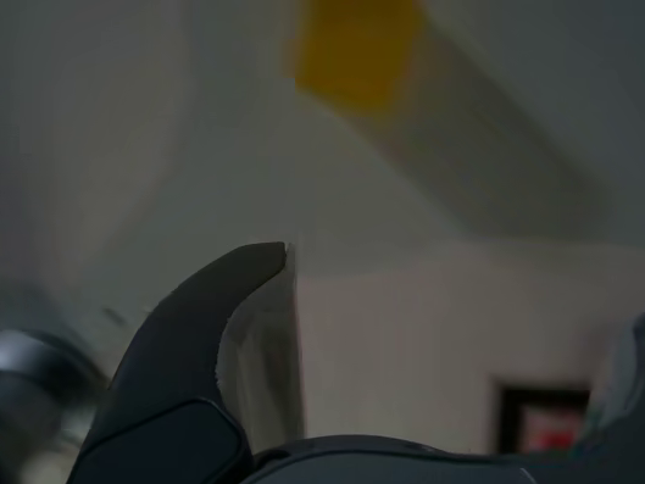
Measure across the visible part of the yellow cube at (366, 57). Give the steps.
True span ≈ 5.3 cm
Opposite edges: (294, 57), (411, 57)
Span in pixels = 411 - 294 = 117 px
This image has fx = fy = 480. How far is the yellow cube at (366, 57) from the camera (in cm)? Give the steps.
Depth = focal length · true span / span in pixels = 480 · 5.3 / 117 = 21.7 cm
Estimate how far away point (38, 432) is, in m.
0.32
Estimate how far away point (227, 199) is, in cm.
25.9
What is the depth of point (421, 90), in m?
0.21
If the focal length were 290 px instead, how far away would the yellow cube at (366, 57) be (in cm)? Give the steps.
Depth = focal length · true span / span in pixels = 290 · 5.3 / 117 = 13.1 cm
